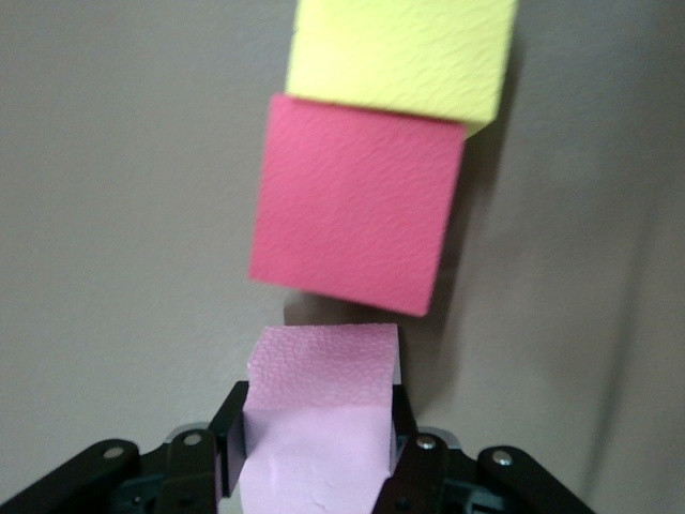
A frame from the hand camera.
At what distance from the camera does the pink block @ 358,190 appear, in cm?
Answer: around 12.6 cm
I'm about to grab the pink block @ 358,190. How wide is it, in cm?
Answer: around 5.8 cm
